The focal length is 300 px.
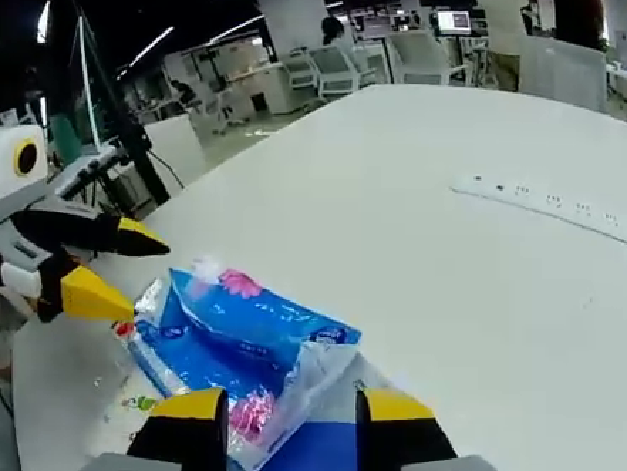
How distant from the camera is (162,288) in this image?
0.215m

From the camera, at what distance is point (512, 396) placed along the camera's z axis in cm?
13.6

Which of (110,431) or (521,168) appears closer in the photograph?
(110,431)

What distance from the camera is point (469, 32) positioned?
220.3 cm

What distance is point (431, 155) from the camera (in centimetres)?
40.6

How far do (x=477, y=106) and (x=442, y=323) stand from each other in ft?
1.936

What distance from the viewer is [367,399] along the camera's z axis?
0.316ft

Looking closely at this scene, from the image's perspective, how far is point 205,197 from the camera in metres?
0.481

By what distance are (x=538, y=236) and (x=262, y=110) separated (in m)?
4.635

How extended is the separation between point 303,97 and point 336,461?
4187 millimetres

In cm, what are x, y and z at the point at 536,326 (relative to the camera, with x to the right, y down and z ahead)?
(16.5, 6.1, 16.7)

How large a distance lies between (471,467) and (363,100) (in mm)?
844

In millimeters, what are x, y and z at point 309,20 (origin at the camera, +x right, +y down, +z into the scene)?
(27, -3707, 4203)

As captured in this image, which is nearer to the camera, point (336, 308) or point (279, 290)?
point (336, 308)

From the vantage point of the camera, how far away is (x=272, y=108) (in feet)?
13.170

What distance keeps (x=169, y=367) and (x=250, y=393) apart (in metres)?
0.058

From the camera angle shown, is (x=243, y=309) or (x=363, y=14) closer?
(x=243, y=309)

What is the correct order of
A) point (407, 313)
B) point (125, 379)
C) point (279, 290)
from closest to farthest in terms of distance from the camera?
point (125, 379) → point (407, 313) → point (279, 290)

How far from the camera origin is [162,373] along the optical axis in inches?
5.98

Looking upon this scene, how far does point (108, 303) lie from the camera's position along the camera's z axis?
141mm

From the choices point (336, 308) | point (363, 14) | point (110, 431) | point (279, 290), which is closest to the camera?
point (110, 431)

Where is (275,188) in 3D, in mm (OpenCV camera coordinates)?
(-55, -69, 434)

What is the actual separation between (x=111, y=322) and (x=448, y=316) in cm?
34.4
